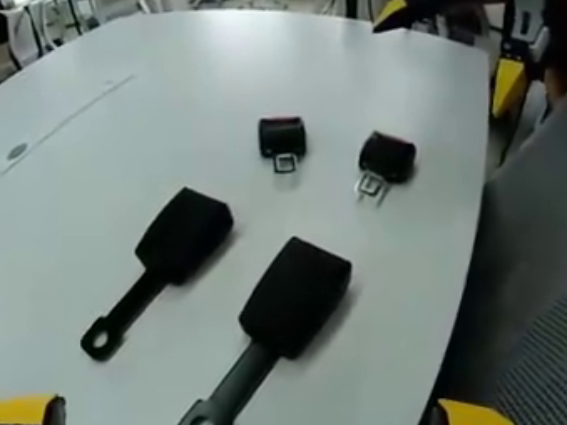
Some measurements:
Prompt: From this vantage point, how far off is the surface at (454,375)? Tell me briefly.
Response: Roughly 210 millimetres.

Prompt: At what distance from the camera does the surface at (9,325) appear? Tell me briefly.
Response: Estimated at 221 millimetres.

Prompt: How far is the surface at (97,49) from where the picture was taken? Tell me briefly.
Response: Its depth is about 683 millimetres.

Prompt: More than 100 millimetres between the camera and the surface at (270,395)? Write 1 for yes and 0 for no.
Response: 1

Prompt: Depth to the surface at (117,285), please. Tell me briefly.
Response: Depth: 252 millimetres.

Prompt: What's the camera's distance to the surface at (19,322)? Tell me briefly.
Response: It's 225 millimetres away.

